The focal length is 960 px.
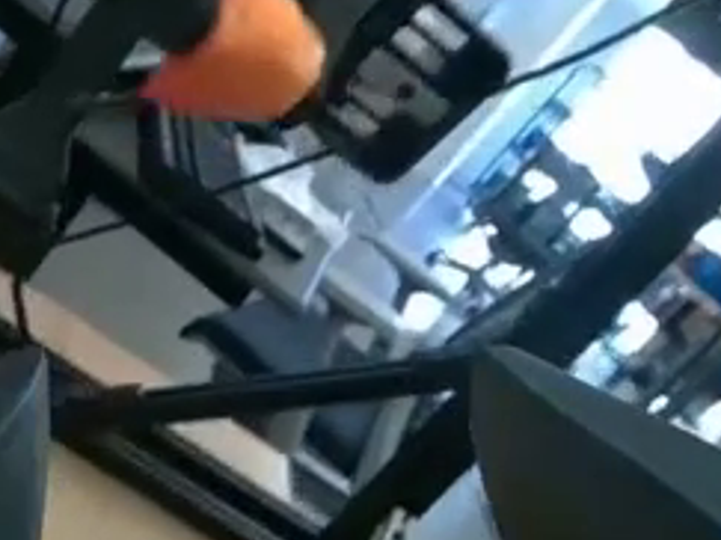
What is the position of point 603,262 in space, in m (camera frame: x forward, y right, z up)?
(0.665, 0.152, 0.006)

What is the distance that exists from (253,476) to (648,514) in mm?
761

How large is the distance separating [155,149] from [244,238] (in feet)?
0.453

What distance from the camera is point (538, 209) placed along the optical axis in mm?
4756

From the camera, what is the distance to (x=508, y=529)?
10.2 centimetres

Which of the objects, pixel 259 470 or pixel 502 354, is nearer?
pixel 502 354

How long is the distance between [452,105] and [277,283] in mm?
776

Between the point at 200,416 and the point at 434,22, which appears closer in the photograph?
the point at 434,22

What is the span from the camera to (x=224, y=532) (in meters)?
0.715

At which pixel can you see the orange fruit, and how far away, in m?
(238, 45), 0.189 m

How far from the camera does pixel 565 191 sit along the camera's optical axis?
4.788 m

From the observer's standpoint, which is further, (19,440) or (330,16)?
(330,16)

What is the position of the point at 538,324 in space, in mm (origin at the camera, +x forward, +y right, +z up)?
(677, 113, -35)

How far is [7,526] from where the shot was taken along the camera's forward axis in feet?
0.275

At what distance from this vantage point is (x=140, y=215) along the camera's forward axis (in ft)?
3.358

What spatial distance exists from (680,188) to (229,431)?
1.384 ft

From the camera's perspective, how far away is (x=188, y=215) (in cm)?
102.4

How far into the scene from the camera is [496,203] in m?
4.760
